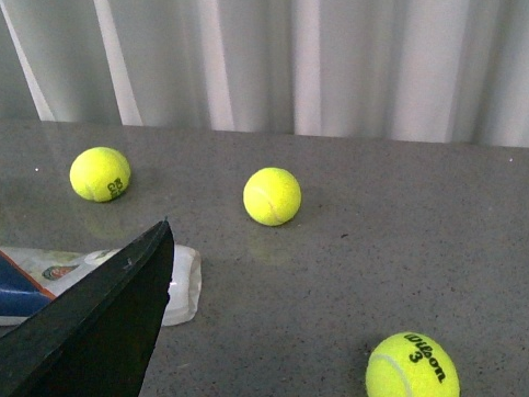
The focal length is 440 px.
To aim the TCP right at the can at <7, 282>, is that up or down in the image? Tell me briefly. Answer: Down from the camera's view.
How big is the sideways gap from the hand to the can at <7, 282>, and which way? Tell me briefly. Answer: About 0.261 m left, I think.
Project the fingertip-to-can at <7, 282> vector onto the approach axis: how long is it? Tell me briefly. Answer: Estimated 0.173 m.
